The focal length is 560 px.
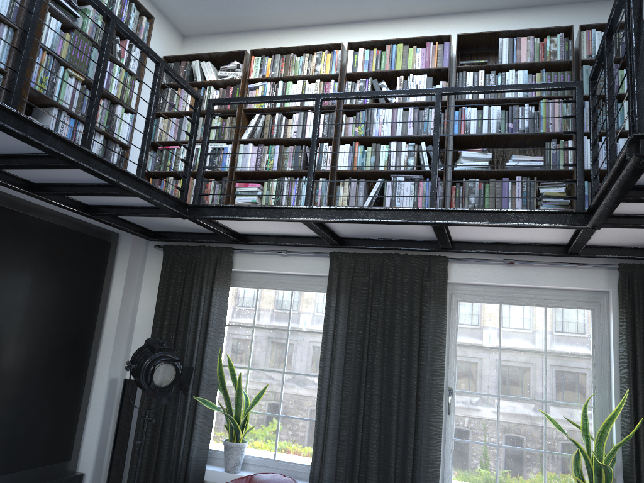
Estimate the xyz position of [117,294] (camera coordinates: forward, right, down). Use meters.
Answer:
(4.79, -1.76, 0.65)

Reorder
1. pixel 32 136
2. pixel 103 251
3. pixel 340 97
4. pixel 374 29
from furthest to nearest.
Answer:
pixel 374 29 → pixel 103 251 → pixel 340 97 → pixel 32 136

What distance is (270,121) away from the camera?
15.6ft

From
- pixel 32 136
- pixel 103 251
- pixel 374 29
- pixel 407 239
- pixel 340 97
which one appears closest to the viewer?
pixel 32 136

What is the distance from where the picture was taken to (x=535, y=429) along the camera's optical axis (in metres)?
3.98

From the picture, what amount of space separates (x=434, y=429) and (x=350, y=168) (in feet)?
6.67

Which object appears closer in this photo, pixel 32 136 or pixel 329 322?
pixel 32 136

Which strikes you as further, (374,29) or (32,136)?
(374,29)

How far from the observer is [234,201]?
186 inches

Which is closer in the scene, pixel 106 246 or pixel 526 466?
pixel 526 466

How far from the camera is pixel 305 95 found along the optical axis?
3.95 meters

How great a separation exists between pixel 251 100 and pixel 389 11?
1.66 metres

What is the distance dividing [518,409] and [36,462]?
139 inches

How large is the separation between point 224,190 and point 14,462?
8.16ft

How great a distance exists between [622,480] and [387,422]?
1559 millimetres

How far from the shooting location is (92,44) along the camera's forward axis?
400 cm

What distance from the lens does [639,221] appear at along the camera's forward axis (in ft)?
10.3

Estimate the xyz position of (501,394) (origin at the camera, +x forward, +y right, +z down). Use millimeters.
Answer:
(4100, 1321, 1287)

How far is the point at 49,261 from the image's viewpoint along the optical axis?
414 centimetres

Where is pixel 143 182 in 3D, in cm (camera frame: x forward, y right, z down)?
(348, -112, -23)

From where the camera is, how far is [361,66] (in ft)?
15.3

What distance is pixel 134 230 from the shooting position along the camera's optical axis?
190 inches

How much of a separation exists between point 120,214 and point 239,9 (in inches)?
86.9
